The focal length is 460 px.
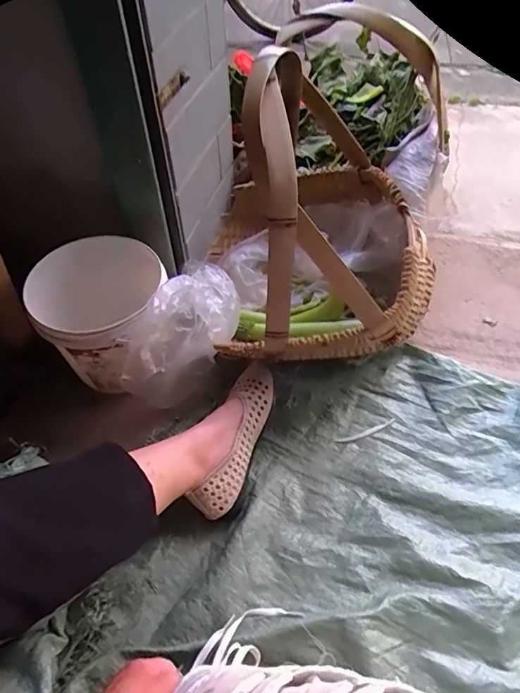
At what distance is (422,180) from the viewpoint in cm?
87.8

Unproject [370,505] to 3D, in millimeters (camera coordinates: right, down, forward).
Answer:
(156, 225, 648)

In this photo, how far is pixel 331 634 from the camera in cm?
54.2

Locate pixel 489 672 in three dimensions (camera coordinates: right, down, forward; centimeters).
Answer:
(26.4, 37.5, 52.7)

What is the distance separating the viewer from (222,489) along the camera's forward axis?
60.3cm

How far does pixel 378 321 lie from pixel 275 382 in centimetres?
19.3

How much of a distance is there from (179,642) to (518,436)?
1.845 ft

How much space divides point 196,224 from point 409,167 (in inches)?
17.02

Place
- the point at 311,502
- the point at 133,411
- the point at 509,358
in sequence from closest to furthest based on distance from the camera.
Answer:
the point at 311,502 < the point at 133,411 < the point at 509,358

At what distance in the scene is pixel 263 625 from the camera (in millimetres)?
557

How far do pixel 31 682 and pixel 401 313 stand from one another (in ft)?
1.93

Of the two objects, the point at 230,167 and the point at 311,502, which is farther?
the point at 230,167

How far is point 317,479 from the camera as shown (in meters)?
0.68

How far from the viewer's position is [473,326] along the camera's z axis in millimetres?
870

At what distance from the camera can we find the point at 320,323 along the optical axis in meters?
0.77

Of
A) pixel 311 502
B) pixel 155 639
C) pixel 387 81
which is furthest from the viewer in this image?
pixel 387 81

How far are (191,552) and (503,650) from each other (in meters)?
0.40

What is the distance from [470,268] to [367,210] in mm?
278

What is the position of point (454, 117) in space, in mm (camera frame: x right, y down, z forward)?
(626, -735, 1472)

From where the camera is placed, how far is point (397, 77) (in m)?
0.96

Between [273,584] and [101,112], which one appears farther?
[101,112]

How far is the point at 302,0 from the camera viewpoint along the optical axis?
1.93m

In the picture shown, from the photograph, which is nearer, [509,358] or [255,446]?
[255,446]
